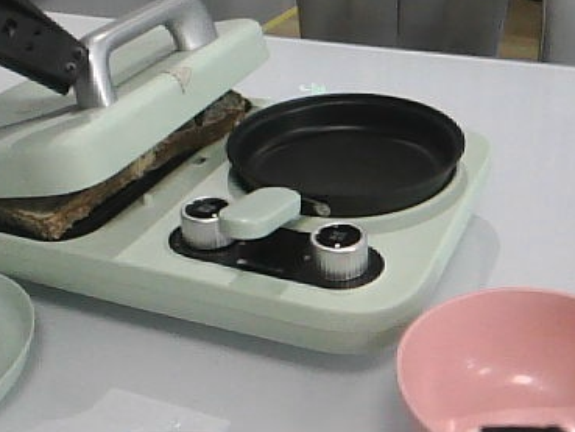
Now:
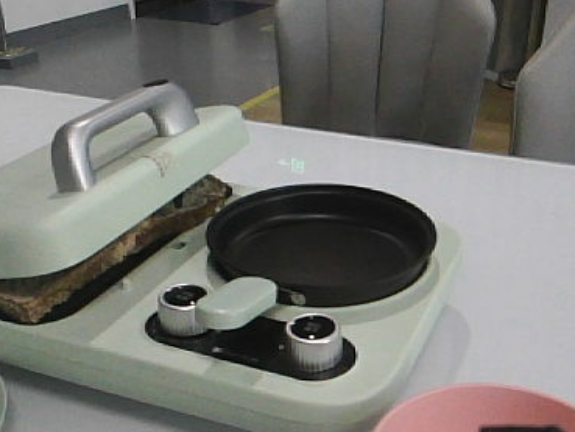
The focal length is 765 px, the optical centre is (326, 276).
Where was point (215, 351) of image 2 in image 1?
[240, 263]
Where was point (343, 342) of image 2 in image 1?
[369, 251]
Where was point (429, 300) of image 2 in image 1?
[457, 207]
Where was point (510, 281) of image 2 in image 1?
[540, 189]
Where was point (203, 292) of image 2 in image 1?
[225, 203]
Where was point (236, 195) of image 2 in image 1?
[256, 108]
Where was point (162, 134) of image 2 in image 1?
[182, 49]
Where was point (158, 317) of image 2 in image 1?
[181, 231]
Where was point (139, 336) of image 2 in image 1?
[163, 250]
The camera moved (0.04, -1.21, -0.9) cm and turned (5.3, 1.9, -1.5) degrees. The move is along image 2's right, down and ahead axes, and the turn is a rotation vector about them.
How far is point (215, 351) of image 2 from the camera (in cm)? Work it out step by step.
Match in image 1: (240, 263)
Lens distortion: small
With the camera's turn undone = (240, 263) rotated by (-5.3, -1.9, 1.5) degrees = (213, 331)
Parallax in y = 331 - 351 = -20 px
Pixels from centre = 331 - 276 = 55 px
Depth = (focal length * move down - pixels from centre * move ahead) / parallax = (765 * (-1.21) - 55 * (-0.9)) / (-20) = (-925.65 - (-49.5)) / (-20) = -876.15 / (-20) = 43.8 cm
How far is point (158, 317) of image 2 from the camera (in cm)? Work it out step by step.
Match in image 1: (181, 231)
Lens distortion: small
With the camera's turn undone = (181, 231) rotated by (-5.3, -1.9, 1.5) degrees = (155, 298)
Parallax in y = 298 - 317 = -19 px
Pixels from centre = 298 - 276 = 22 px
Depth = (focal length * move down - pixels from centre * move ahead) / parallax = (765 * (-1.21) - 22 * (-0.9)) / (-19) = (-925.65 - (-19.8)) / (-19) = -905.85 / (-19) = 47.7 cm
